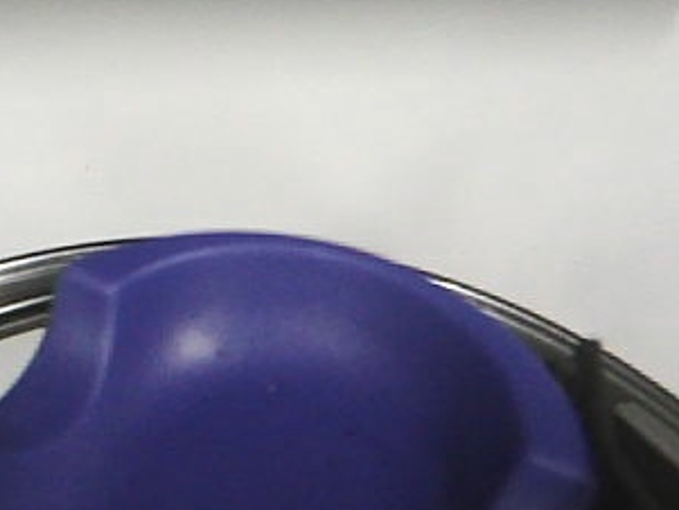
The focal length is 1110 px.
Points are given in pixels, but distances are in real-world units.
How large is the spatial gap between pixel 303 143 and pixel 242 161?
0.025 metres

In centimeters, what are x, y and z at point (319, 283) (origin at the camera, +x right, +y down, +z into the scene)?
(-0.2, 0.3, 11.9)

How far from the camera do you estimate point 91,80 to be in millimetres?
384

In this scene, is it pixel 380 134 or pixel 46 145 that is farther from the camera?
pixel 380 134

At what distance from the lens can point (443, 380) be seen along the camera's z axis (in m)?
0.115

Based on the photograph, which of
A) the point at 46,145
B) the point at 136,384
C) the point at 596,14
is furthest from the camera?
the point at 596,14

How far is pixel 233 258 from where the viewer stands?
4.63 inches

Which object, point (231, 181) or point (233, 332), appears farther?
point (231, 181)

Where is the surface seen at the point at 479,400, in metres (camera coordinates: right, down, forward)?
(0.013, 0.014, 0.111)

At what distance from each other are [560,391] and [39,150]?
0.312m

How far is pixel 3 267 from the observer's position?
17.6 centimetres

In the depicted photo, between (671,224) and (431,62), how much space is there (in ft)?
0.498

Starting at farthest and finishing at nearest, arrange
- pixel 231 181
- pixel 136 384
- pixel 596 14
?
pixel 596 14 > pixel 231 181 > pixel 136 384

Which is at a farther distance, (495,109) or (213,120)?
(495,109)

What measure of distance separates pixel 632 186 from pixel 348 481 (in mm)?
410

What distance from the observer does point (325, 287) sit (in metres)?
0.119

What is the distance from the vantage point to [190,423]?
111 mm

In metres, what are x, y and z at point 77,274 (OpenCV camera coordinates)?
(-0.027, 0.002, 0.112)

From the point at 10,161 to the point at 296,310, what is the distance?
0.292 metres

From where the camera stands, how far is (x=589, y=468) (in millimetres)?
97

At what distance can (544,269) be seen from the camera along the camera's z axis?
50.2 centimetres

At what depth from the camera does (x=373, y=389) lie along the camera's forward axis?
0.117 metres

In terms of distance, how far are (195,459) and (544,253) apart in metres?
0.402
